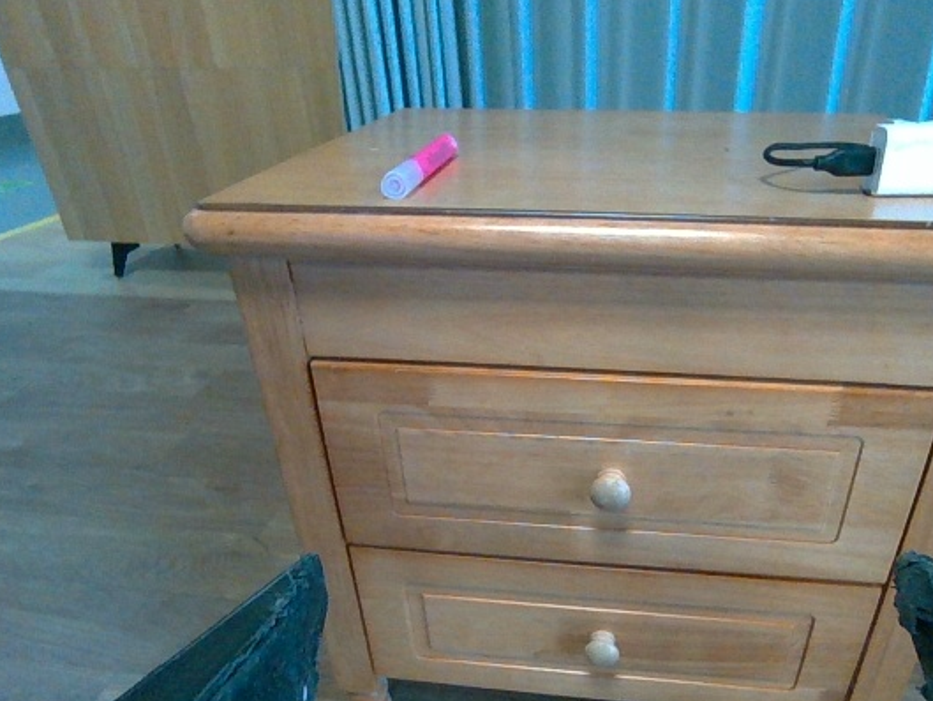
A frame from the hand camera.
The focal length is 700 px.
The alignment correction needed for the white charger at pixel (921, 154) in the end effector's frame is 187 millimeters to the right and 5 millimeters up.
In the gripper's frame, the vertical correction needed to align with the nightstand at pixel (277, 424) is 160 millimeters down.
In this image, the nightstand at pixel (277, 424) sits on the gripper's left.
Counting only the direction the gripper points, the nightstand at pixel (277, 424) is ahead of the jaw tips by 308 millimeters.
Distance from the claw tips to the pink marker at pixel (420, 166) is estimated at 351 millimeters.
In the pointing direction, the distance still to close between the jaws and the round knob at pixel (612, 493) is 268 millimeters.
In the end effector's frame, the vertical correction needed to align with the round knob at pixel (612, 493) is 184 millimeters down.
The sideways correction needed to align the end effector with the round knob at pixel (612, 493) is 32 millimeters to the right.
